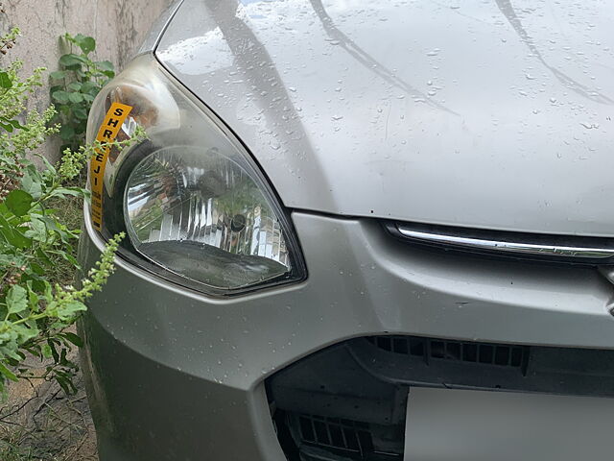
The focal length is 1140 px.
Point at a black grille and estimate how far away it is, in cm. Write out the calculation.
Location: (455, 350)
Endpoints: (366, 338), (528, 357)
Size in the image = sqrt((528 - 366)^2 + (357 - 338)^2) = 163 px
Actual size ≈ 23.0 cm
Distance from the camera = focal length * actual size / size in the image = 1140 * 23.0 / 163 = 160.9 cm
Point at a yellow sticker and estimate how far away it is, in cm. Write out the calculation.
Location: (102, 157)
Endpoints: (94, 228), (116, 103)
Size in the image = sqrt((116 - 94)^2 + (228 - 103)^2) = 127 px
Actual size ≈ 19.3 cm
Distance from the camera = focal length * actual size / size in the image = 1140 * 19.3 / 127 = 173.2 cm
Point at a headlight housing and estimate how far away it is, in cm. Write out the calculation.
Location: (189, 192)
Endpoints: (108, 84), (260, 286)
Size in the image = sqrt((260 - 108)^2 + (286 - 84)^2) = 253 px
Actual size ≈ 36.7 cm
Distance from the camera = focal length * actual size / size in the image = 1140 * 36.7 / 253 = 165.4 cm
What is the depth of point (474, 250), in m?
1.55
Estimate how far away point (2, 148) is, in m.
1.76
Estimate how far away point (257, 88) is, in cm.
169.0
